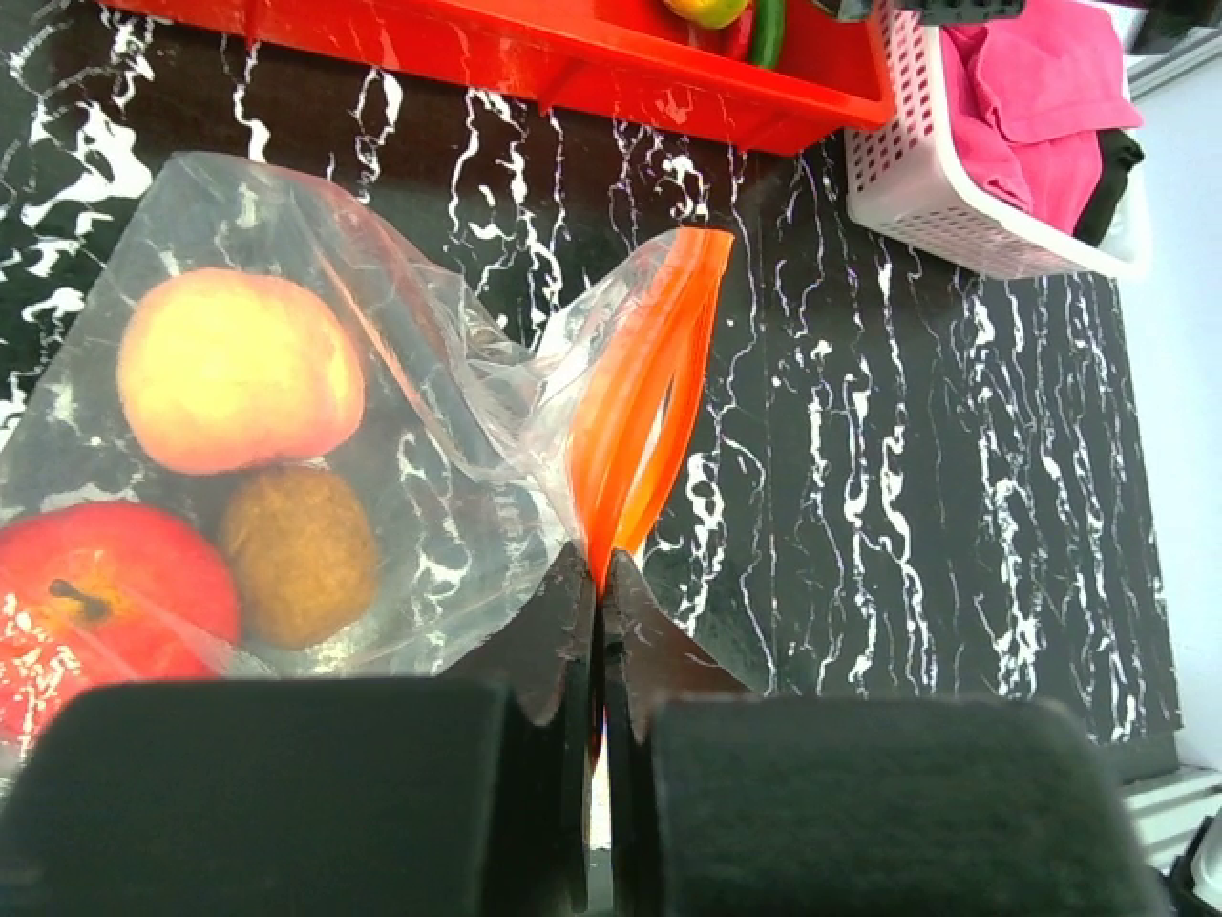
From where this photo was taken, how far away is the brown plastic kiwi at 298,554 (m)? approx. 0.284 meters
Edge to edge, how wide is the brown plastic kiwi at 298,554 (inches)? approx. 2.1 inches
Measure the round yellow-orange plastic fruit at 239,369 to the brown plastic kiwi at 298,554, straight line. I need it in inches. approx. 3.0 inches
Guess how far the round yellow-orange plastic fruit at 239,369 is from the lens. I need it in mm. approx. 287 millimeters
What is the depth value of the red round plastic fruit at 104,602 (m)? approx. 0.246 meters
